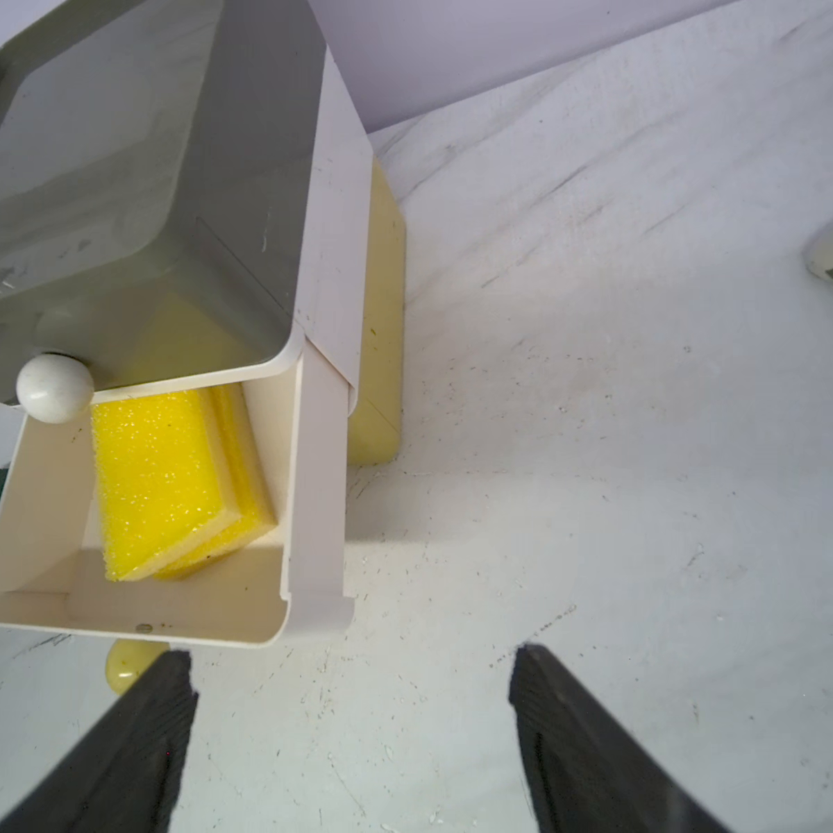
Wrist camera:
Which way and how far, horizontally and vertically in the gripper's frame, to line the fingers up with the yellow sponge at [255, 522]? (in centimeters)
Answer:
Left: 4.8 centimeters and down: 6.6 centimeters
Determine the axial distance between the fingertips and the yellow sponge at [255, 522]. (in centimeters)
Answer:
12.4 centimeters
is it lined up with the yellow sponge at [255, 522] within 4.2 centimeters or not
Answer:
Nope
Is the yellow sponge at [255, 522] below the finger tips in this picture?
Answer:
Nope
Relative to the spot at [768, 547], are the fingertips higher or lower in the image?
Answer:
Lower
